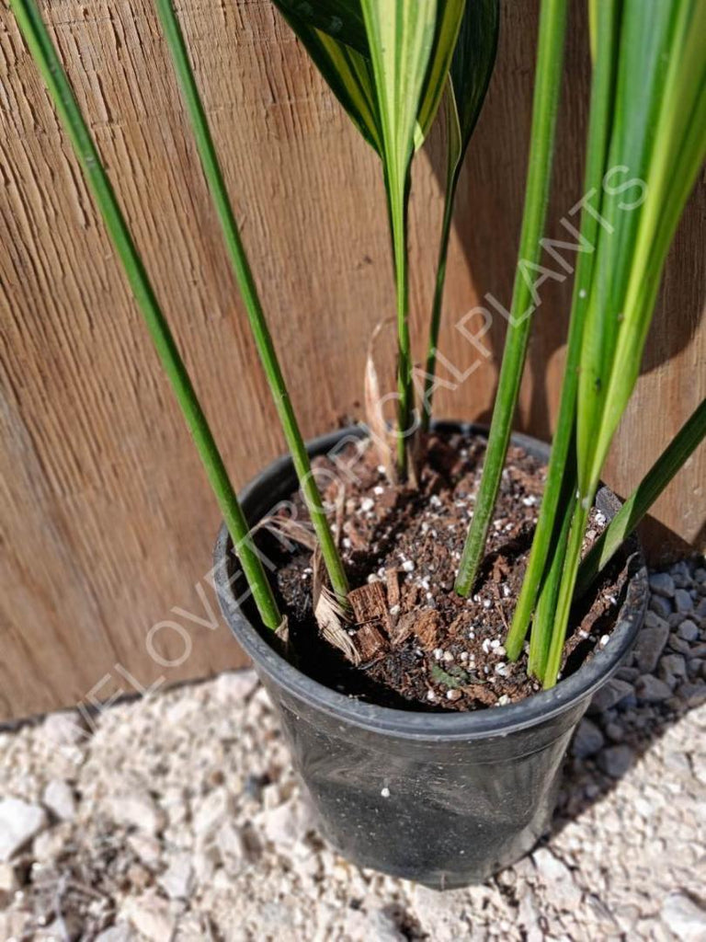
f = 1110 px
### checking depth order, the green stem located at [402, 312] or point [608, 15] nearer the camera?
Point [608, 15]

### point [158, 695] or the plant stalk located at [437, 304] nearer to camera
The plant stalk located at [437, 304]

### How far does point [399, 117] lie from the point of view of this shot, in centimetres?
40.1 cm

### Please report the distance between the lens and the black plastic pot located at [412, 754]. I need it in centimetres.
42.6 cm

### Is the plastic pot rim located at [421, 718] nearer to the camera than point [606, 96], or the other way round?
Point [606, 96]

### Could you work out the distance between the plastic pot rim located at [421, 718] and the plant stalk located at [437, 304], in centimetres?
17.9 cm

